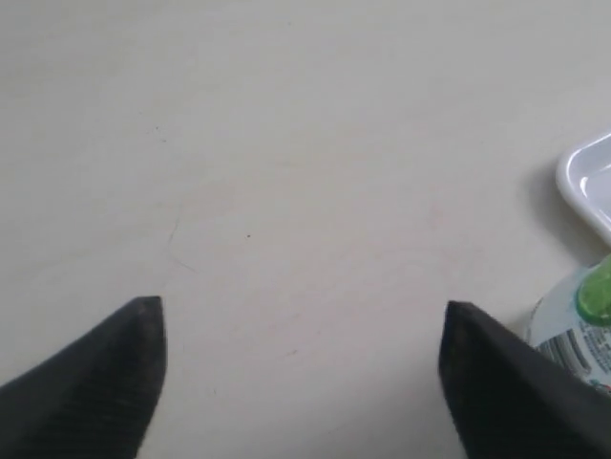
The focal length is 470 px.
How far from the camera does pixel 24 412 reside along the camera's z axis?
67mm

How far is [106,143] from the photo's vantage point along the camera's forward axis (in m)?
0.284

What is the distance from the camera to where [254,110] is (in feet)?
0.991

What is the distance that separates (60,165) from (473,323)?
0.828ft

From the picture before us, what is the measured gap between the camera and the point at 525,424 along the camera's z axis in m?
0.072

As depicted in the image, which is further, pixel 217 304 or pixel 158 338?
pixel 217 304

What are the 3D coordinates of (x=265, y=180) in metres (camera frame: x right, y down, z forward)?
(-0.022, -0.016, 0.271)

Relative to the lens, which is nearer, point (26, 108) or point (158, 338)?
point (158, 338)

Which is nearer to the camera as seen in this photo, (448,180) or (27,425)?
(27,425)

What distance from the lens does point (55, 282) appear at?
23.4 cm

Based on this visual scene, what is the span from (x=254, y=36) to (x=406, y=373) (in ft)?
0.825

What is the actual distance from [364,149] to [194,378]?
159 mm

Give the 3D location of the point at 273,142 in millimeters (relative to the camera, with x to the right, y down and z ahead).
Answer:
(-18, -41, 287)

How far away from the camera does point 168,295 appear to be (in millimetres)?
230

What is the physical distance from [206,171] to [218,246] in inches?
1.99

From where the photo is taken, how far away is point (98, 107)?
0.988 feet

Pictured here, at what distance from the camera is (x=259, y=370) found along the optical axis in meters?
0.212

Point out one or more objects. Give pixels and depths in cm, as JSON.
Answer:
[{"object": "bottle", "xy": [578, 330], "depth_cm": 17.3}]
